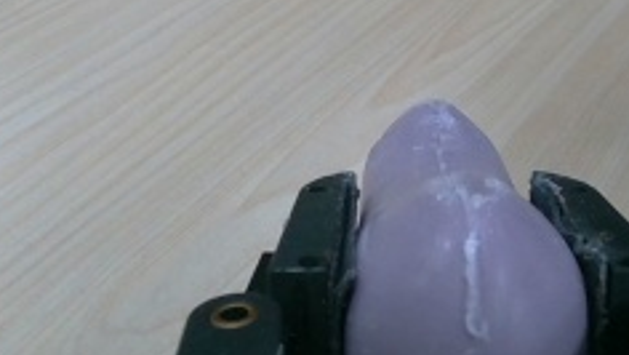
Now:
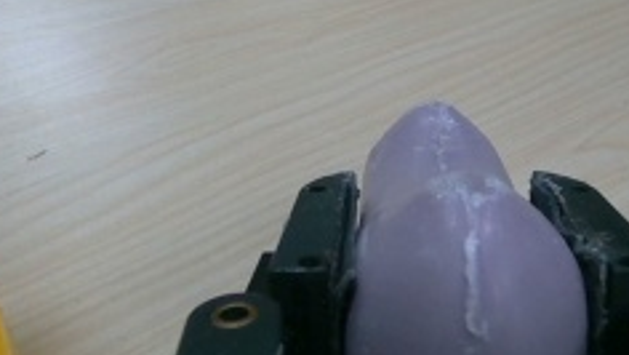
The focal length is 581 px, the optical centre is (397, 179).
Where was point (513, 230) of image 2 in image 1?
on the gripper
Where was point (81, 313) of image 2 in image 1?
out of view
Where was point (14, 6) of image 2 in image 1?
out of view
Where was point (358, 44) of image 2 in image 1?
out of view
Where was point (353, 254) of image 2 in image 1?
on the gripper
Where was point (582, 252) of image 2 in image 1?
on the gripper
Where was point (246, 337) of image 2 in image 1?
on the gripper
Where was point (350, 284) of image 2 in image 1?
on the gripper
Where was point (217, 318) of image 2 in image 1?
on the gripper
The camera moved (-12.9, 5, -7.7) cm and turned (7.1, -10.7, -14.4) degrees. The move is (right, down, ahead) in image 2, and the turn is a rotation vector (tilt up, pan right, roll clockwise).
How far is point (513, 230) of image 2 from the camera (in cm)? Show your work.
Match in image 1: it moves with the camera, so can't triangulate
Estimated depth ≈ 7.3 cm
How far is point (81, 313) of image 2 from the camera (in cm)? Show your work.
Match in image 1: out of view, so can't triangulate
Estimated depth ≈ 23.7 cm
